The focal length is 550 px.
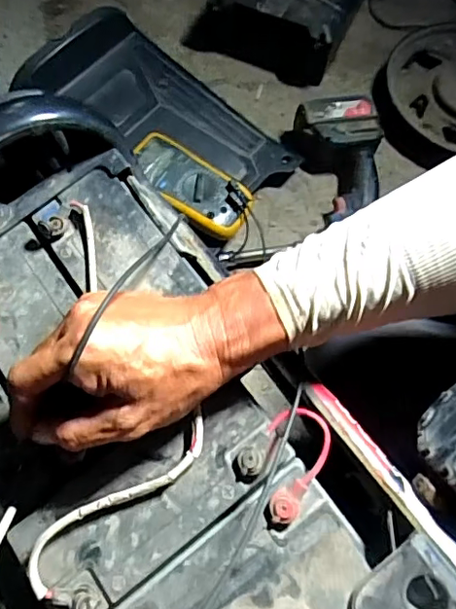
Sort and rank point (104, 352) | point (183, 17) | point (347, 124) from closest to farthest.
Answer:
1. point (104, 352)
2. point (347, 124)
3. point (183, 17)

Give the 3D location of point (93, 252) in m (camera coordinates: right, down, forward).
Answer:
(-0.098, -0.039, 0.392)

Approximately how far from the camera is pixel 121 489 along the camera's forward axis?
1.164 feet

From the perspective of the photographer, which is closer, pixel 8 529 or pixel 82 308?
pixel 82 308

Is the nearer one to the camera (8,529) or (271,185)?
(8,529)

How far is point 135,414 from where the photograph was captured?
1.022ft

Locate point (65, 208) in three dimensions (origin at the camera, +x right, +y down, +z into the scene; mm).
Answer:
(-124, -74, 403)

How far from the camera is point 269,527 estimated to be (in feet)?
1.144

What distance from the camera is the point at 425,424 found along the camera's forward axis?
366 millimetres

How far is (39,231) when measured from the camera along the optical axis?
1.315 feet

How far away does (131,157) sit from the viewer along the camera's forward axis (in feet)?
1.447

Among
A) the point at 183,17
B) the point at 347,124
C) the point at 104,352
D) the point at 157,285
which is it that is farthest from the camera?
the point at 183,17

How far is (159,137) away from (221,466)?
19.29 inches

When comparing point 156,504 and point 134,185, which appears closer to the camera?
point 156,504

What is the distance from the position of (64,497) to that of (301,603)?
15.3cm

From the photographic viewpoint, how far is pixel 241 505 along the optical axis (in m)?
0.358

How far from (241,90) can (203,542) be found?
0.699 meters

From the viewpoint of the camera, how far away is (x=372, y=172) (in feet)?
2.510

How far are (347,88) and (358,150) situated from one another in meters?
0.164

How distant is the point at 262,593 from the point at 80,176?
0.301 m

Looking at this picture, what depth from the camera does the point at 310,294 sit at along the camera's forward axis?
12.57 inches

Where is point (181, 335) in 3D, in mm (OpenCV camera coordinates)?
(-28, 16, 320)

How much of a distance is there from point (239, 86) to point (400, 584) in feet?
2.431
